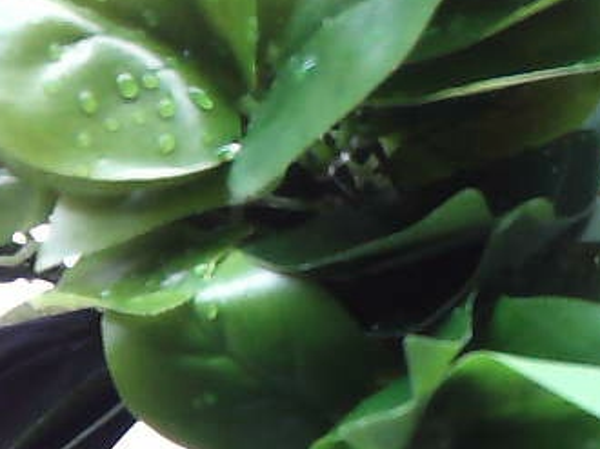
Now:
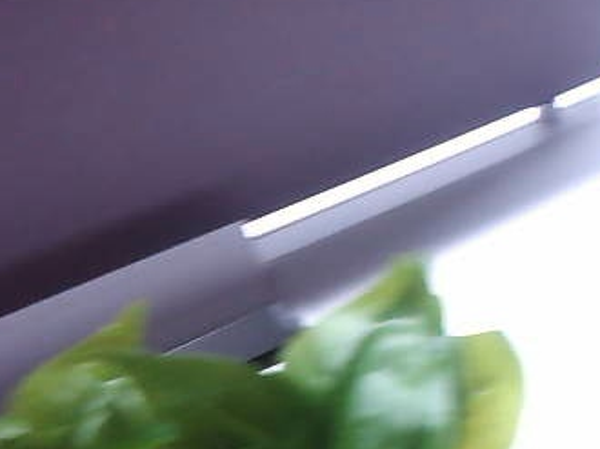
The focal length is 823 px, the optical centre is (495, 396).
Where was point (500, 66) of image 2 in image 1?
out of view
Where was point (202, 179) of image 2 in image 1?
out of view
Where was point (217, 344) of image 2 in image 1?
out of view
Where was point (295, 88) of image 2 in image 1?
out of view
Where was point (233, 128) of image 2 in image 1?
out of view
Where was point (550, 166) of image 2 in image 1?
out of view
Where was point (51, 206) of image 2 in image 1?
out of view
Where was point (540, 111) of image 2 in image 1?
out of view
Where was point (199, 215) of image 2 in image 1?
out of view
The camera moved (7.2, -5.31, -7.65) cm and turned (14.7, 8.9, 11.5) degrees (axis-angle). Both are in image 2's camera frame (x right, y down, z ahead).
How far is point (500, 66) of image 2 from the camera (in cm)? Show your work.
Match in image 1: out of view, so can't triangulate
Depth by eye: about 69.7 cm
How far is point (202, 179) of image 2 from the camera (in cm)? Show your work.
Match in image 1: out of view, so can't triangulate
Depth by eye: about 60.8 cm
